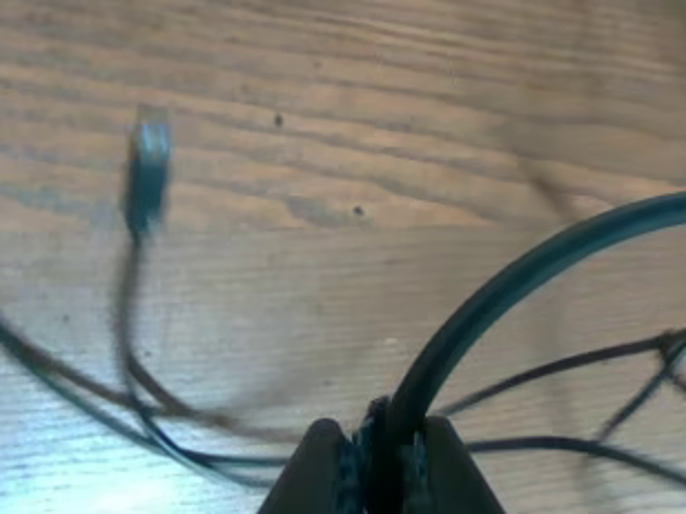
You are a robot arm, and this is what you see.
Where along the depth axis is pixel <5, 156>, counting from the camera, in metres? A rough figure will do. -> Depth: 0.27 m.
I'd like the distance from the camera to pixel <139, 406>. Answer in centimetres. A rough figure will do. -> Maybe 29 cm.
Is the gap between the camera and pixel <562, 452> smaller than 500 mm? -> Yes
